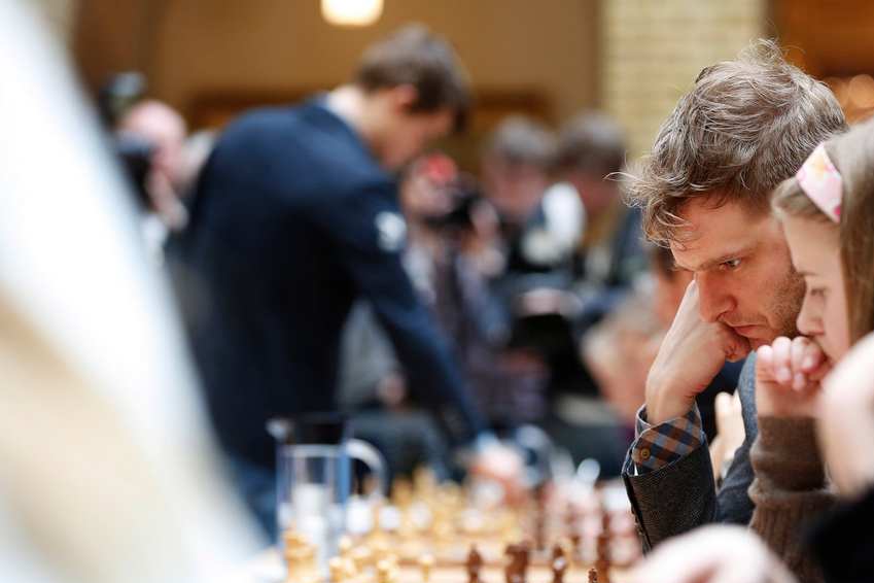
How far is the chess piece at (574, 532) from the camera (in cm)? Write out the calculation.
Opposite edges: (573, 504), (574, 561)
True size ≈ 6.1 cm
Size in the image = √((574 - 573)² + (561 - 504)²) = 57 px
Focal length ≈ 3400 px
Distance = focal length × true size / size in the image = 3400 × 6.1 / 57 = 363.9 cm
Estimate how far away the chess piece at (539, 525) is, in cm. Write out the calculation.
Opposite edges: (540, 499), (538, 550)
True size ≈ 5.5 cm
Size in the image = √((540 - 538)² + (550 - 499)²) = 51 px
Distance = focal length × true size / size in the image = 3400 × 5.5 / 51 = 366.7 cm
